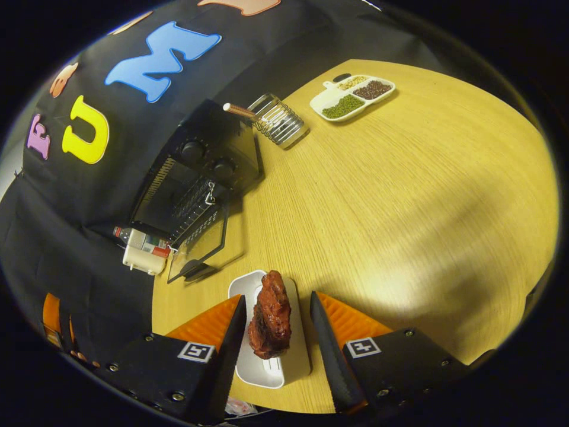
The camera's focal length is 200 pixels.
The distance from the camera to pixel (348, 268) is sixteen centimetres.
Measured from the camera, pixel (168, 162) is twenty-seven centimetres away.
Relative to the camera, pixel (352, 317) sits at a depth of ten centimetres.
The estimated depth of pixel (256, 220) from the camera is thirty centimetres.
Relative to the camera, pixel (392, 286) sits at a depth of twelve centimetres.
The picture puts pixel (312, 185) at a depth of twenty-five centimetres.
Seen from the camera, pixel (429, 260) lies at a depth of eleven centimetres.
